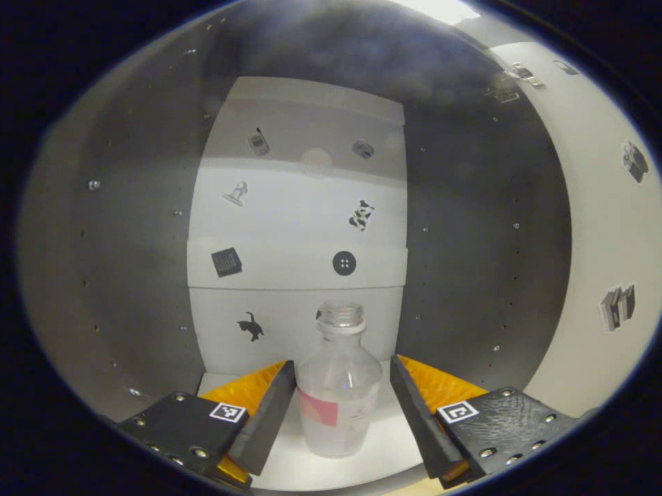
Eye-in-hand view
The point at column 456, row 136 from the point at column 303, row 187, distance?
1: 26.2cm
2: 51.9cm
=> 1: 26.2cm
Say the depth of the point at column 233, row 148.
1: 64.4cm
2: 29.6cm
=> 2: 29.6cm
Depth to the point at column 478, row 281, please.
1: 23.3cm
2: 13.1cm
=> 1: 23.3cm
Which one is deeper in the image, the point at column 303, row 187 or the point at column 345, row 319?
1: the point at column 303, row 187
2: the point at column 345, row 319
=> 1: the point at column 303, row 187
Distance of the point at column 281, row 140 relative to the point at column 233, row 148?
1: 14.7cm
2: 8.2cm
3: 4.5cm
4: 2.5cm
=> 2: 8.2cm
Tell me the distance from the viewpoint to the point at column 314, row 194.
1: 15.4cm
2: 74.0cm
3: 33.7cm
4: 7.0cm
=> 3: 33.7cm
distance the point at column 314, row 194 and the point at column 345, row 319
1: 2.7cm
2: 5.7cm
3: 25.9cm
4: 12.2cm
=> 3: 25.9cm
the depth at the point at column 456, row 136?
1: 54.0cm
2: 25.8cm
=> 2: 25.8cm
